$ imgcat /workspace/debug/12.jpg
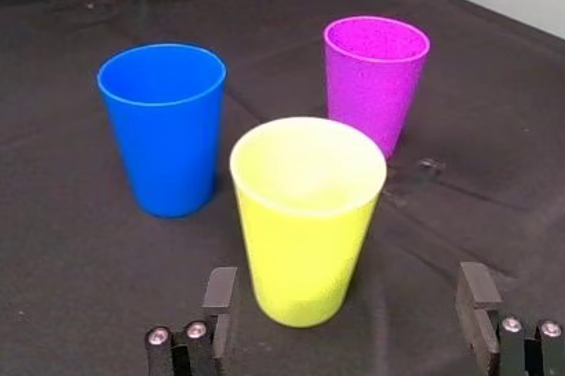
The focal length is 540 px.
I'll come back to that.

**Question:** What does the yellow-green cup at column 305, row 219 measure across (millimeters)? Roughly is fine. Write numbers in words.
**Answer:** fifty-six millimetres

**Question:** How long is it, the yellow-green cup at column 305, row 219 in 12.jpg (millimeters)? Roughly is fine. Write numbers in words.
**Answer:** ninety-three millimetres

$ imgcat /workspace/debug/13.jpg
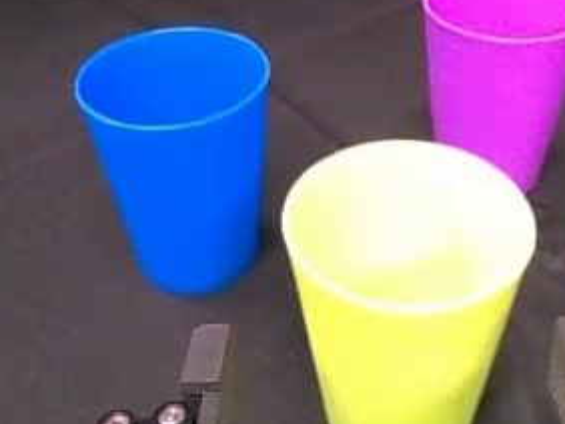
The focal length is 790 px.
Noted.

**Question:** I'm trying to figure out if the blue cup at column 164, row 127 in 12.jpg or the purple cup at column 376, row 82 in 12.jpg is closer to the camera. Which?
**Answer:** the blue cup

